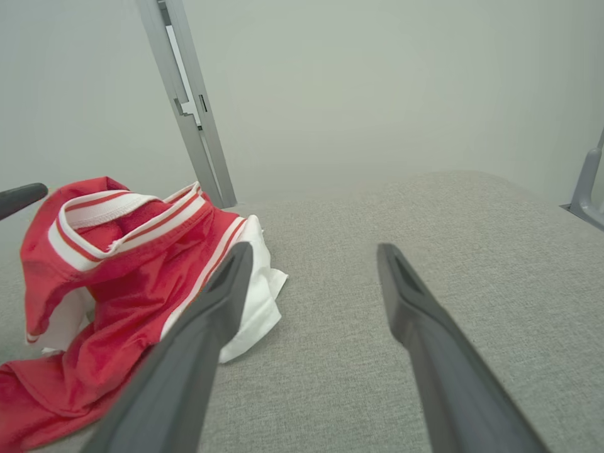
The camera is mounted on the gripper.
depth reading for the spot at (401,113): 71.1 cm
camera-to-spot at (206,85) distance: 64.8 cm
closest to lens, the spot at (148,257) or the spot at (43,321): the spot at (43,321)
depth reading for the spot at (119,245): 19.8 cm
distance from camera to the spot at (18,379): 21.3 cm
